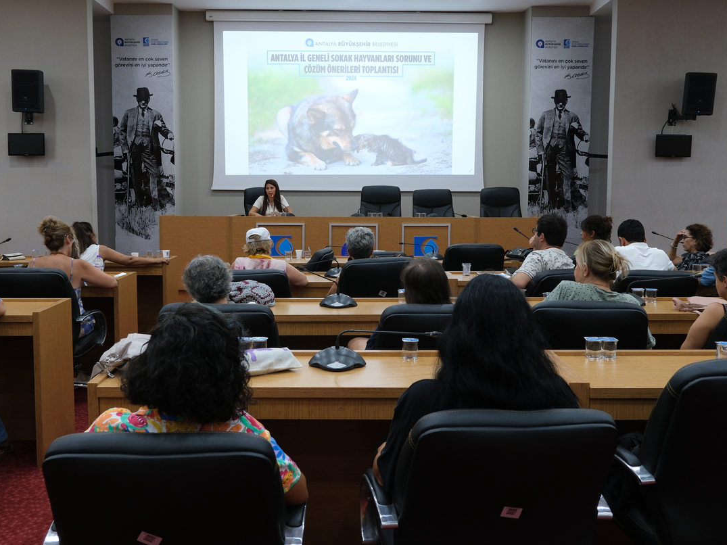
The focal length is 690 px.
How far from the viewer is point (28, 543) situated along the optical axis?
93.0 inches

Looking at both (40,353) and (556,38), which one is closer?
(40,353)

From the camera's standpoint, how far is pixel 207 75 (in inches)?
343

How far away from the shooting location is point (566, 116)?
8.69 metres

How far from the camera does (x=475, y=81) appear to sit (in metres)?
8.76

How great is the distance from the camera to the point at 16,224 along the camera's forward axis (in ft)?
25.2

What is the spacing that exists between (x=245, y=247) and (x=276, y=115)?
4.58 metres

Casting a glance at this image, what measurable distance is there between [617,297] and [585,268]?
17 cm

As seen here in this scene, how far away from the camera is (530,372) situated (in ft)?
4.41

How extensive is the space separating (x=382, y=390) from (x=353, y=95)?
732cm

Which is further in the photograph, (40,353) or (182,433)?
(40,353)

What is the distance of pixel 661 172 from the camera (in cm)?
799

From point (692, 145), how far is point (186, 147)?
6.08 metres

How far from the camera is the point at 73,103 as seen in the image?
7.54 metres

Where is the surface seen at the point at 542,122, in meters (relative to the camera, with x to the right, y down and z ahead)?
(2.22, -1.87, 8.66)

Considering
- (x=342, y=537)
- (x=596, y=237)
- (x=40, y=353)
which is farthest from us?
(x=596, y=237)

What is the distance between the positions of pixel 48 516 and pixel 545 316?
6.52 ft

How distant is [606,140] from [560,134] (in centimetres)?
61

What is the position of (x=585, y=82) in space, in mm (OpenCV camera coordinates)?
(2767, -2368, 8666)

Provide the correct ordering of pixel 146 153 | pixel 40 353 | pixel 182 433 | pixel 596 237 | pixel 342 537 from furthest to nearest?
pixel 146 153
pixel 596 237
pixel 40 353
pixel 342 537
pixel 182 433

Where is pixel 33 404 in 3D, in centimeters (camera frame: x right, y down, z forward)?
(-165, 66, 343)

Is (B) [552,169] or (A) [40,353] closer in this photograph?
(A) [40,353]

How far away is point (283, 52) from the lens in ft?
28.1
